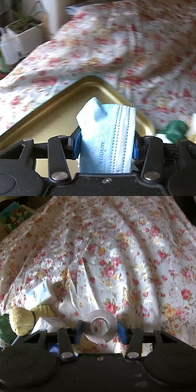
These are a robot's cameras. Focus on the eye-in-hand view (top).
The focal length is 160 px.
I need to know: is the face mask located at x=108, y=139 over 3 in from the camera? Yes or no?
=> Yes.
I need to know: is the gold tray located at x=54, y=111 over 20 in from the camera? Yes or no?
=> No.
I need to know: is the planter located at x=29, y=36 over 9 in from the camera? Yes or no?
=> Yes.
